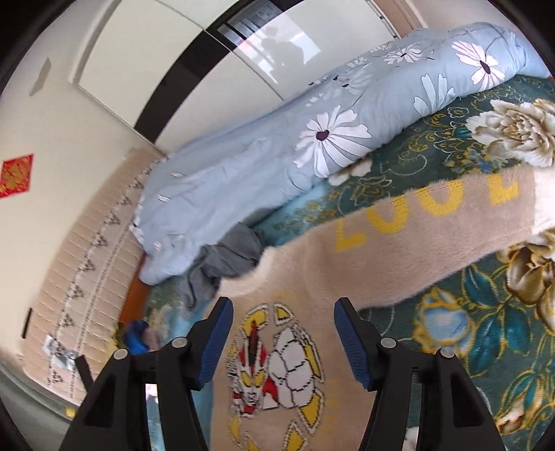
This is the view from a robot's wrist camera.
In this image, the depth of the rolled light-blue floral duvet near (295,149) is roughly 48 centimeters.
The straight-line distance between the rolled light-blue floral duvet near (295,149) and pixel (209,151) is 61 centimeters.
In camera coordinates, pixel (130,168) has a depth of 117 centimeters.
From the look of it, pixel (156,346) is 60 centimeters from the camera.
Seen from the camera, of pixel (289,174) and pixel (242,171) the further one is pixel (242,171).
Pixel (264,355) is at a depth of 29 centimeters.
The depth at pixel (319,383) is 21 centimeters.
The distance separating pixel (264,355) and pixel (289,174) is roughly 37 centimeters.
